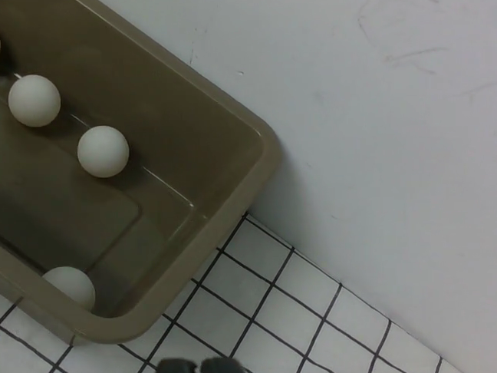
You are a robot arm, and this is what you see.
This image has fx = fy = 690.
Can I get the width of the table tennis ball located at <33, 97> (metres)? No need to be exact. 0.04 m
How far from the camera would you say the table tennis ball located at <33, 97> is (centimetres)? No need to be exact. 54 cm
